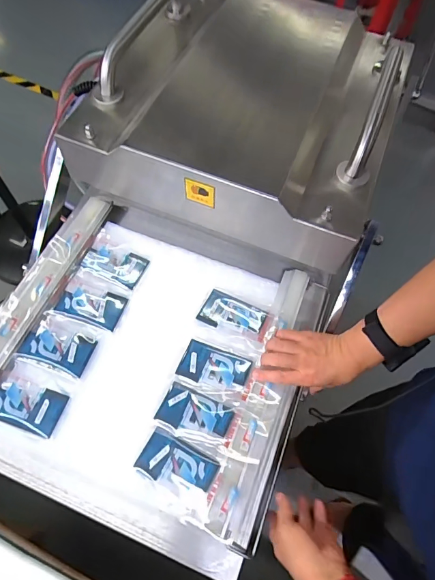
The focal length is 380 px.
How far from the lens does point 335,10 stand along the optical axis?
2.446 ft

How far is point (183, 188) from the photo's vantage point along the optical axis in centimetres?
58.7

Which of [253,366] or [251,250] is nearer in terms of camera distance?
[253,366]

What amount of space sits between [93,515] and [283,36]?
0.966 m

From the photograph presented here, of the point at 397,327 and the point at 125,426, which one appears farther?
the point at 125,426

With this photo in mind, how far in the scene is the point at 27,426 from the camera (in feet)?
1.751

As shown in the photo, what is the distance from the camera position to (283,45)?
0.856m

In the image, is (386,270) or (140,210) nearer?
(140,210)

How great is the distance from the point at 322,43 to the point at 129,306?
713 millimetres

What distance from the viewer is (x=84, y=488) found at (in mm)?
517

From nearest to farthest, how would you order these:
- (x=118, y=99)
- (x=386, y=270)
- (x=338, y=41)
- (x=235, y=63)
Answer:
(x=118, y=99) → (x=338, y=41) → (x=235, y=63) → (x=386, y=270)

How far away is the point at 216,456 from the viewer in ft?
1.704

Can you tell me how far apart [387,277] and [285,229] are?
168.5 centimetres

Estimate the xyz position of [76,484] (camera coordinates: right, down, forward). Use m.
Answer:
(-0.193, 0.265, 0.519)

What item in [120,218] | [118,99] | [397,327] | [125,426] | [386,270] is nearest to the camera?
[397,327]

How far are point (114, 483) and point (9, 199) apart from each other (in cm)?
111.3

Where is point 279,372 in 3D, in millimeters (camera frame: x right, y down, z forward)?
(89, 117, 540)

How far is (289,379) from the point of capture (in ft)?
1.764

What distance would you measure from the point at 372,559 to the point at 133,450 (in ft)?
1.029

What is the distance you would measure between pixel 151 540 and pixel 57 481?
0.492ft

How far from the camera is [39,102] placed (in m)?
1.695

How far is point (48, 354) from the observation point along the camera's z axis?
0.574 metres

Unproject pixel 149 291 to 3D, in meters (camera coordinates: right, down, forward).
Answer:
(-0.115, 0.003, 0.643)
